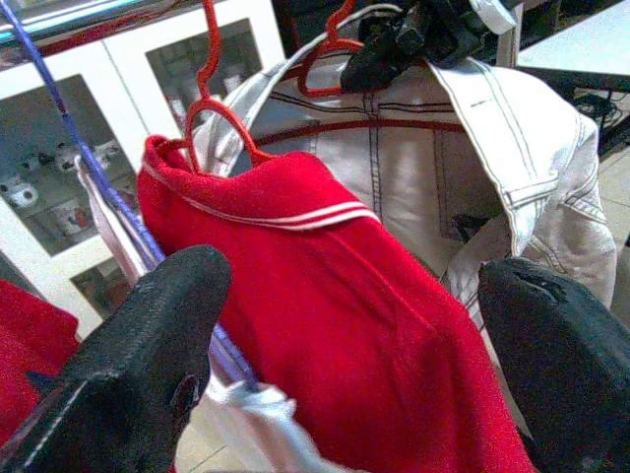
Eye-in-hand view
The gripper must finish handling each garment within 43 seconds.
> How far from the red shirt located at (335, 297) is the spot at (536, 106)? No need to be exact.
approximately 20 cm
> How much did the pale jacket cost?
The photo can't show what the jacket cost, so I can't tell.
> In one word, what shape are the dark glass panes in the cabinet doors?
Rectangular
> If I'm looking through this camera, how far away is the red shirt located at (335, 297)? No need to be exact.
approximately 21 cm
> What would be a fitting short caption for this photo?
Gripper facing clothes on hangers
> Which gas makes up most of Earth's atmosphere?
Nitrogen
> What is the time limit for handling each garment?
The time limit is 43 seconds per garment.
